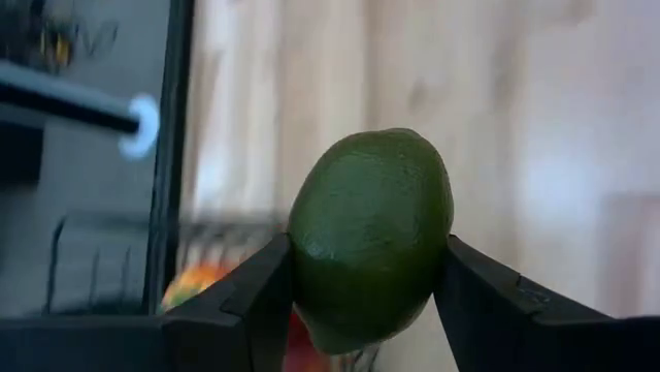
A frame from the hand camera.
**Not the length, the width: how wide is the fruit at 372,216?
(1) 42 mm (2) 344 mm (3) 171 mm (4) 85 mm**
1

